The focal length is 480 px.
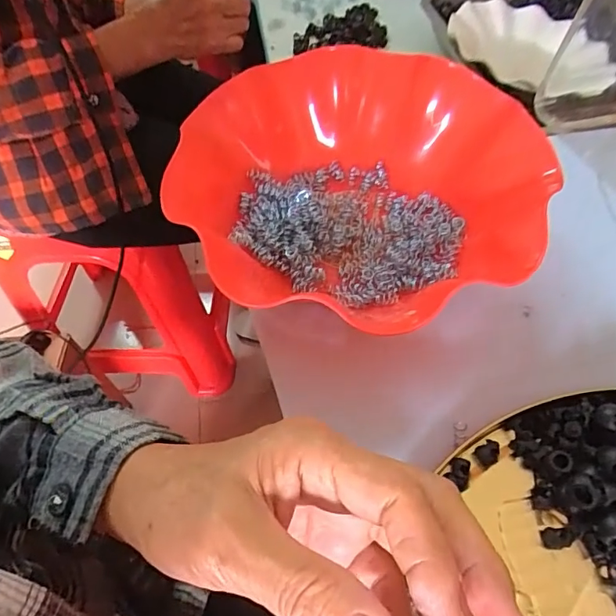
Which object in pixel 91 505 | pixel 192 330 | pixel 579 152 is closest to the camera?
pixel 91 505

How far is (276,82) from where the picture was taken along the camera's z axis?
1.165 feet

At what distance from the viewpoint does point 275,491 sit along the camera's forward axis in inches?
6.63

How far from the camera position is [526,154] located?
301mm

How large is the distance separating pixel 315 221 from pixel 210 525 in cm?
22.2

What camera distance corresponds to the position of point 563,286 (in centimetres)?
31.2

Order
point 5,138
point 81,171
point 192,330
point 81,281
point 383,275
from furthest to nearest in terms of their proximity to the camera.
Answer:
point 81,281 > point 192,330 > point 81,171 > point 5,138 > point 383,275

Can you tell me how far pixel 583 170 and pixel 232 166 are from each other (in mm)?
266

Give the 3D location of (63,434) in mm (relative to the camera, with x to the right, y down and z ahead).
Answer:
(-112, 58, 218)

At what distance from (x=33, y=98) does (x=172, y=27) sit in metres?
0.174

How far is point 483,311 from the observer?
0.308 metres

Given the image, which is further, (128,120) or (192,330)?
(192,330)

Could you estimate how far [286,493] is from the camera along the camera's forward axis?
0.168 metres

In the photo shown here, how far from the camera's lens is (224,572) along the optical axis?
153 millimetres

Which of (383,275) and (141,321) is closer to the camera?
(383,275)

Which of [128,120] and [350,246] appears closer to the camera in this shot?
[350,246]

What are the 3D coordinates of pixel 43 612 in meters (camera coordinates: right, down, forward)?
(-0.112, 0.129, 0.202)

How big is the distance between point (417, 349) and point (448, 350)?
19 millimetres

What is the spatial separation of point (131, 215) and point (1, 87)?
198 mm

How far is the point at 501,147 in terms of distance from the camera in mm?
315

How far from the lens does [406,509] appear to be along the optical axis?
15.1cm

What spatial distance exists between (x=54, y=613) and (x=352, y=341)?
19.9 cm

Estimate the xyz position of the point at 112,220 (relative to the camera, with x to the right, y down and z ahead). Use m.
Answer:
(-0.264, -0.118, 0.644)
